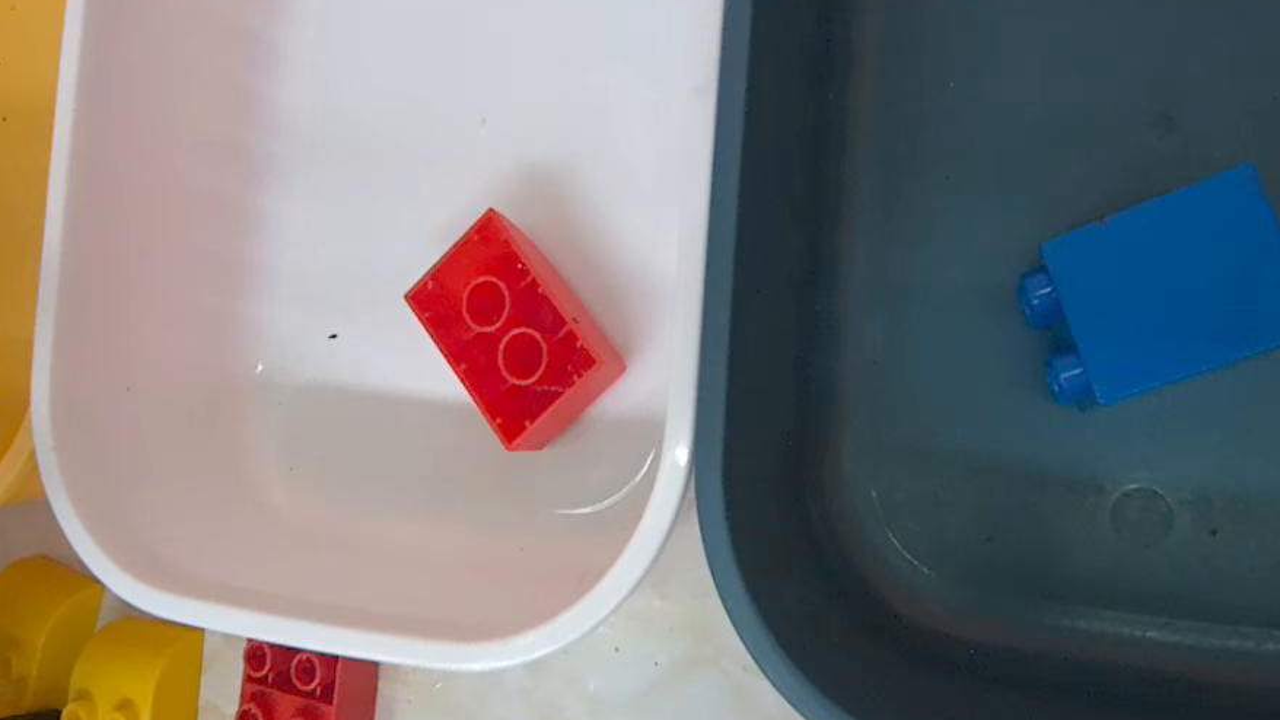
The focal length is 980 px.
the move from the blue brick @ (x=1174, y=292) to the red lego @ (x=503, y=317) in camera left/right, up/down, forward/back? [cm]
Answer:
left: 13.1, down: 0.1, forward: 6.0
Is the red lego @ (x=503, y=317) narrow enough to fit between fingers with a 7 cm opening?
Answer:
Yes.
